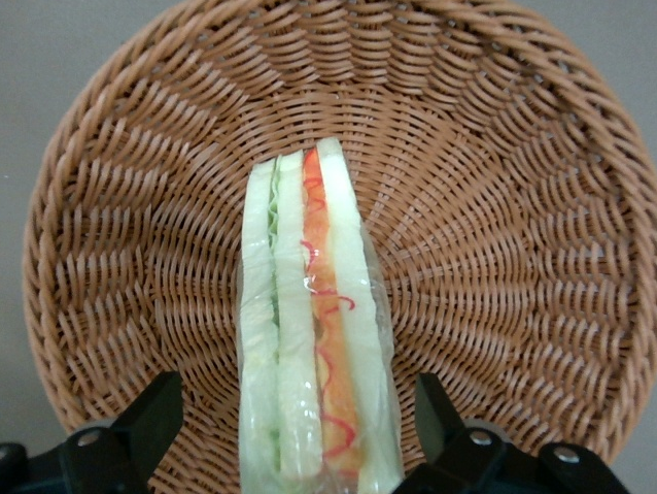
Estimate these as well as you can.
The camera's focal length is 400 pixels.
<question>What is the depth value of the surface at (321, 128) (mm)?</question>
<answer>Approximately 211mm.</answer>
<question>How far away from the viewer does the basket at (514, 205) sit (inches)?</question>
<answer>Approximately 8.5in.</answer>
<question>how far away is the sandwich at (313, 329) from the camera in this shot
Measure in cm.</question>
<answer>Approximately 13.4cm.</answer>
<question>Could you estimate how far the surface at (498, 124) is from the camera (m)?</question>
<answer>Approximately 0.197m.</answer>
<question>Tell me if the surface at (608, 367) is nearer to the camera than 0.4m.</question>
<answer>Yes.</answer>
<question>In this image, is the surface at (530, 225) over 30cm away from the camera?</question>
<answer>No.</answer>
